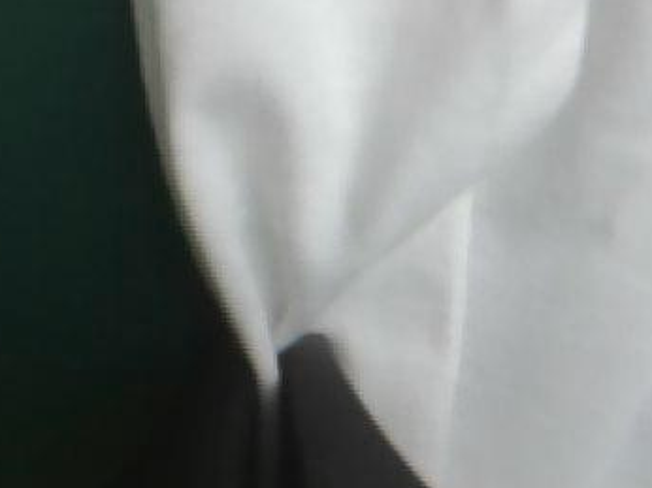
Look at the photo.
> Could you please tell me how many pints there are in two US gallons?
There are 16 US pints in two US gallons.
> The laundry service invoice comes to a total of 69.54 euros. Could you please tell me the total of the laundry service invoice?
The laundry service invoice totals 69.54 euros.
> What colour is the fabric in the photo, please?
White or pale grey
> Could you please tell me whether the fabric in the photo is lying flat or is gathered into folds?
The fabric is gathered into folds.
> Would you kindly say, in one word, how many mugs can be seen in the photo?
Zero
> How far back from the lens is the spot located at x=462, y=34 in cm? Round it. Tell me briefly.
Close to 12 cm.
